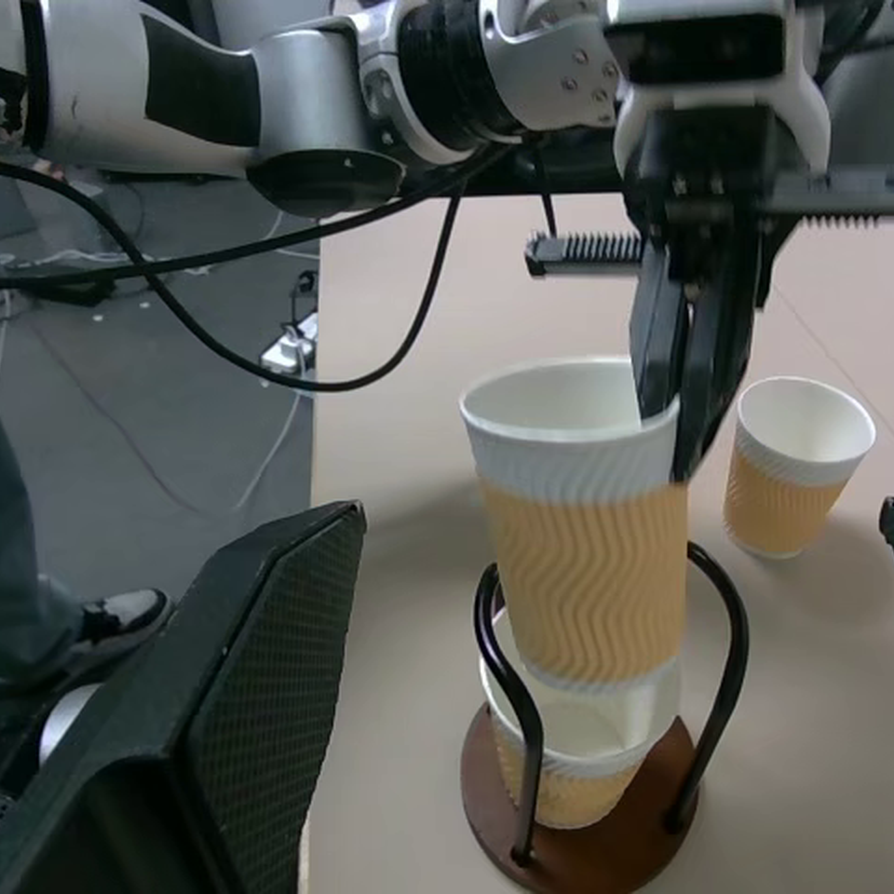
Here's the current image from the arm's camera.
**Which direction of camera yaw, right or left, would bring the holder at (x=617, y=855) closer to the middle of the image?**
right

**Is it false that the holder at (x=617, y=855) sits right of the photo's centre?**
no

